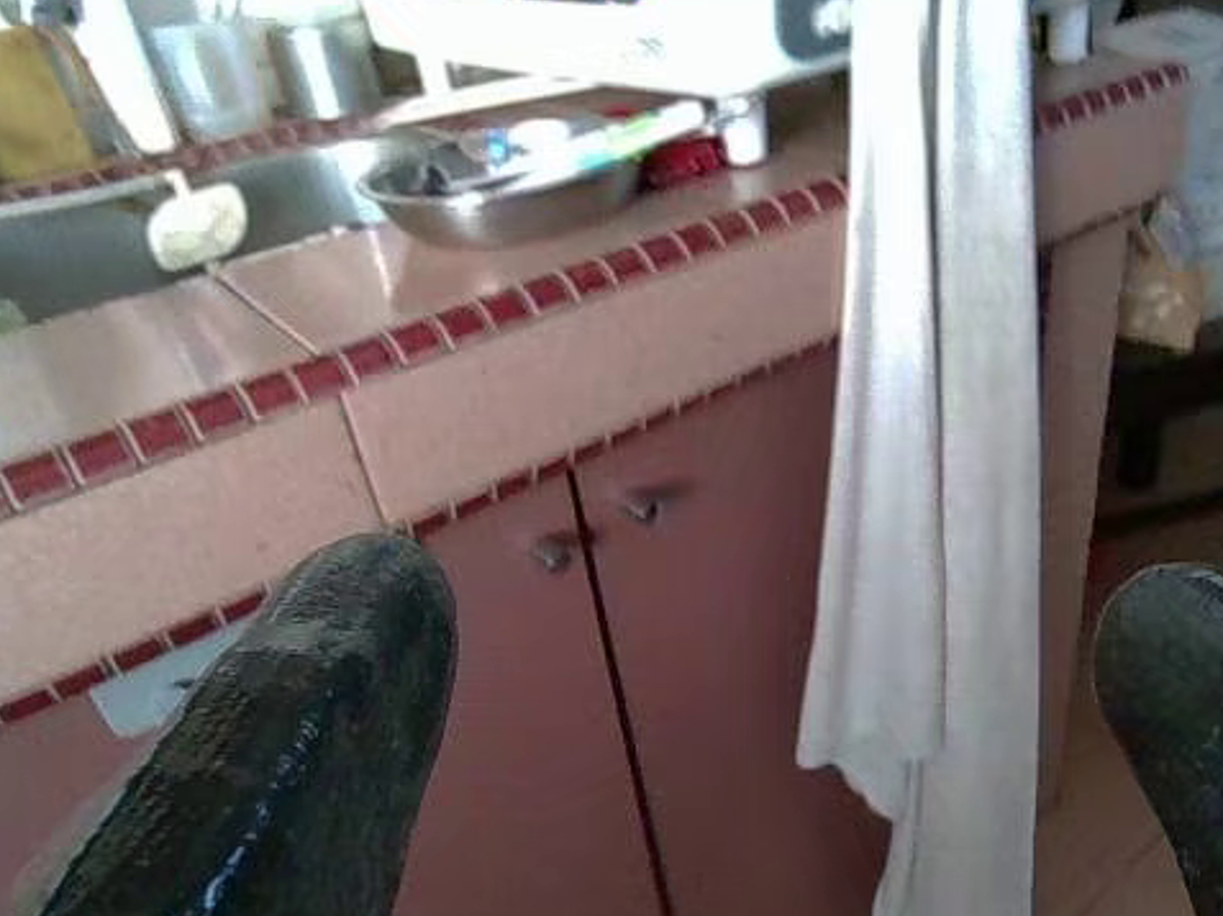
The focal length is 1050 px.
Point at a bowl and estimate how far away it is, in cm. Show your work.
Location: (534, 206)
Edge pixels: (375, 202), (624, 204)
Size in pixels = sqrt((624 - 375)**2 + (204 - 202)**2) = 249 px
True size ~ 11.2 cm
Depth = focal length * true size / size in pixels = 1050 * 11.2 / 249 = 47.2 cm
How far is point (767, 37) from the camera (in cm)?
47.8
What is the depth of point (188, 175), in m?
0.71
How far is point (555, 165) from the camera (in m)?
0.47
